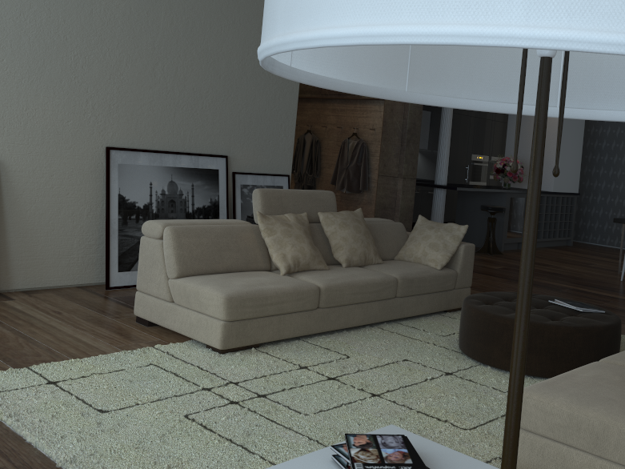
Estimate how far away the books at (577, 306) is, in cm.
481.4
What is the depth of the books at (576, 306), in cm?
480.7
